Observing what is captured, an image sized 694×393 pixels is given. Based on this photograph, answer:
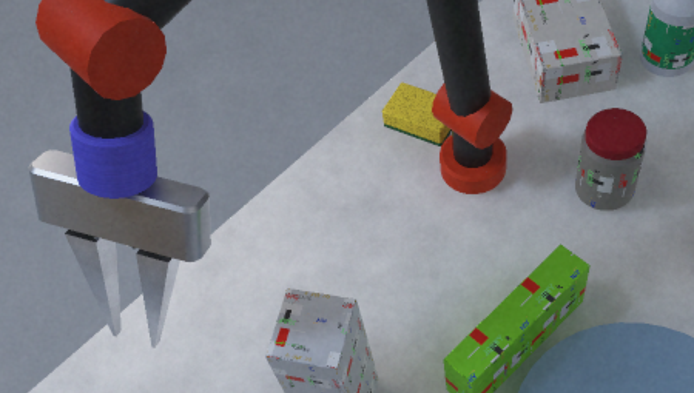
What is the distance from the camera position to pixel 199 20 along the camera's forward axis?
7.513ft

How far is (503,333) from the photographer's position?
86.8 cm

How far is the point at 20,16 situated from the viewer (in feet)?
7.873

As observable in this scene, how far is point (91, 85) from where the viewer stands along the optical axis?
59.0 cm

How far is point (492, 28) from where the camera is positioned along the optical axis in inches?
48.21

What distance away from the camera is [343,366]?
0.772 metres

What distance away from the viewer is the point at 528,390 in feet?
2.937
